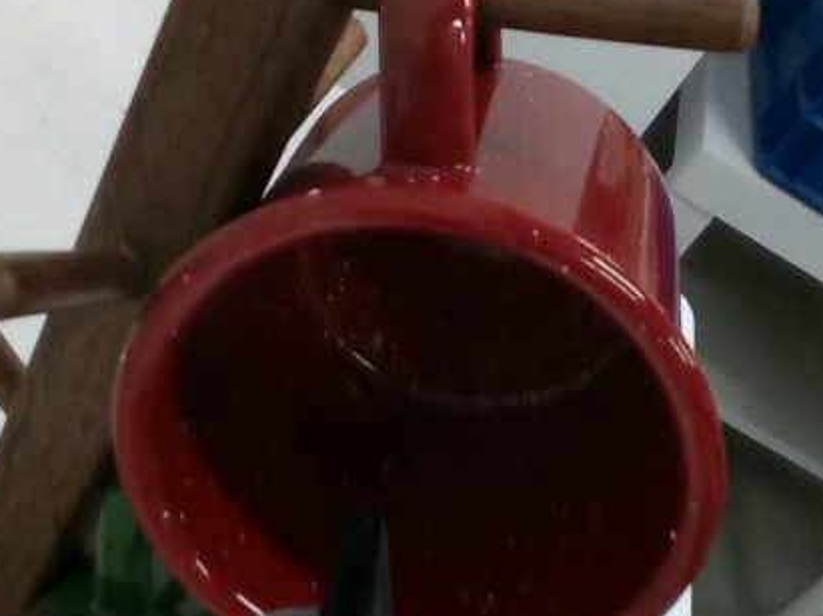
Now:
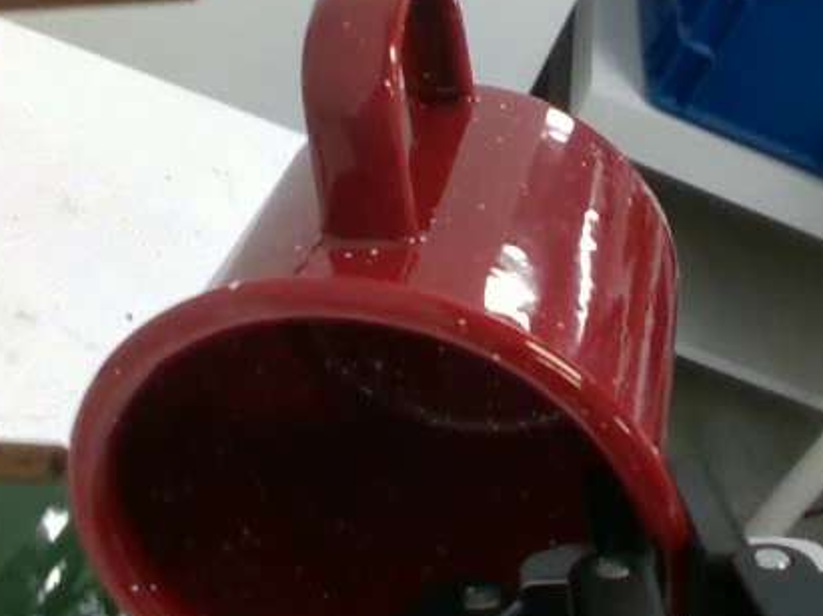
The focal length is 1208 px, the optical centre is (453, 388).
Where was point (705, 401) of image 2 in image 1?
[744, 479]
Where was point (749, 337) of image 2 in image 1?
[808, 422]
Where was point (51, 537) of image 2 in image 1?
hidden
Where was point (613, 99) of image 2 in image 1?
[722, 159]
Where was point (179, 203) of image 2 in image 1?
hidden
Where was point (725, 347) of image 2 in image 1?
[784, 429]
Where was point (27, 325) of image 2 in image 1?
hidden
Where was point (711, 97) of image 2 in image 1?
[822, 175]
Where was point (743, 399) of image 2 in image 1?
[781, 482]
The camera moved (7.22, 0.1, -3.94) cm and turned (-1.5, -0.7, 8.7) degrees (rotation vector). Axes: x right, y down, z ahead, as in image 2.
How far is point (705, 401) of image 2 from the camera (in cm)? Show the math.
Same point in image 1: (744, 479)
Lens distortion: small
Without the rotation = (744, 479) rotated by (1.5, 0.7, -8.7) degrees = (767, 401)
Shift in x = 767 - 705 = 62 px
Pixels from centre = 767 - 453 = 314 px
Depth = (focal length * move right - pixels from centre * move ahead) / shift = (1208 * 7.22 - 314 * (-3.94)) / 62 = (8721.76 - (-1237.16)) / 62 = 9958.92 / 62 = 160.6 cm
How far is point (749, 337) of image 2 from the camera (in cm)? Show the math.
Same point in image 1: (808, 422)
Lens distortion: small
Without the rotation = (808, 422) rotated by (1.5, 0.7, -8.7) degrees = (823, 335)
Shift in x = 823 - 749 = 74 px
Pixels from centre = 823 - 453 = 370 px
Depth = (focal length * move right - pixels from centre * move ahead) / shift = (1208 * 7.22 - 370 * (-3.94)) / 74 = (8721.76 - (-1457.8)) / 74 = 10179.56 / 74 = 137.6 cm
